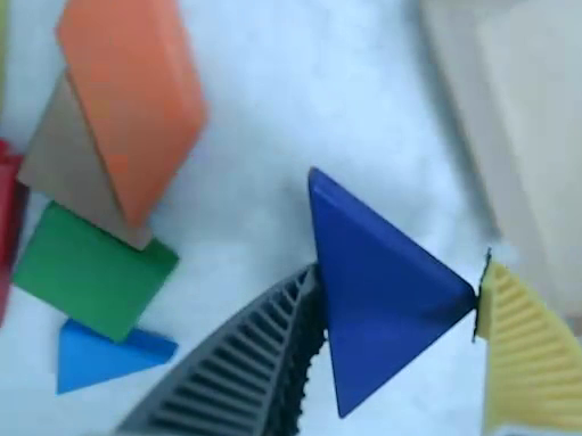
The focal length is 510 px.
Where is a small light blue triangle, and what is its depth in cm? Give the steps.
Pixel: (108, 356)
Opposite edges: (59, 356), (169, 360)
Apparent size = sqrt((169 - 59)^2 + (360 - 356)^2) = 110 px
Actual size: about 3.6 cm
Distance = focal length * actual size / apparent size = 510 * 3.6 / 110 = 16.7 cm
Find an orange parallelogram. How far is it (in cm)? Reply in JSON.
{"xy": [131, 66], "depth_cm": 11.6}
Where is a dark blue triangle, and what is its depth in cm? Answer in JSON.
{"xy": [376, 294], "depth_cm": 11.8}
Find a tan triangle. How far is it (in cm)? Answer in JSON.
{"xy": [68, 169], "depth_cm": 12.9}
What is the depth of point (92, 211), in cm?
13.5
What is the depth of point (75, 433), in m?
0.197
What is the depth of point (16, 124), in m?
0.133
